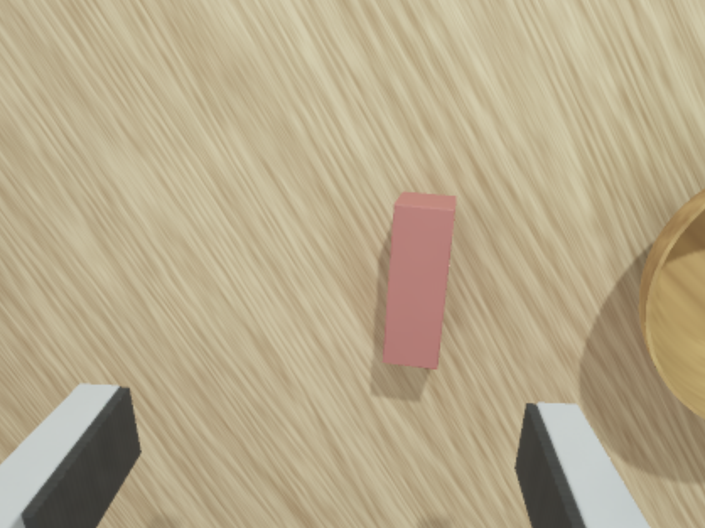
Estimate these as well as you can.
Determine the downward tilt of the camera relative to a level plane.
70°

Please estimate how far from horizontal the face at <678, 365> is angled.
67°

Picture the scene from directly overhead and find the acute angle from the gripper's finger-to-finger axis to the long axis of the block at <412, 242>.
88°

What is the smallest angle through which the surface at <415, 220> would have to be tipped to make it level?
0°

